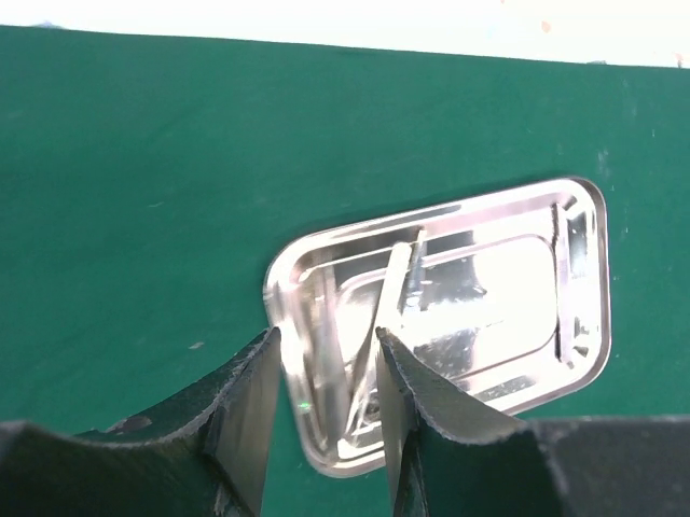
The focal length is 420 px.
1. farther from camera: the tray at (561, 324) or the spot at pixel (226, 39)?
In this photo, of the tray at (561, 324) and the spot at pixel (226, 39), the more distant one is the tray at (561, 324).
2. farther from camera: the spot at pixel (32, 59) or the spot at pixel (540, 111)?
In this photo, of the spot at pixel (32, 59) and the spot at pixel (540, 111), the more distant one is the spot at pixel (540, 111).
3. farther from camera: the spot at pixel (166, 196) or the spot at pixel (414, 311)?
In this photo, of the spot at pixel (166, 196) and the spot at pixel (414, 311), the more distant one is the spot at pixel (414, 311).
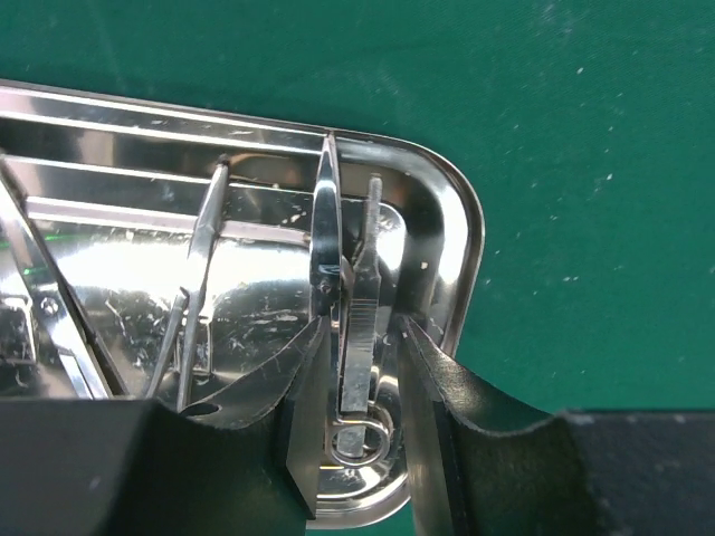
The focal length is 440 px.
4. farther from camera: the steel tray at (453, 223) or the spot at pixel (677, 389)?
In this photo, of the steel tray at (453, 223) and the spot at pixel (677, 389), the more distant one is the spot at pixel (677, 389).
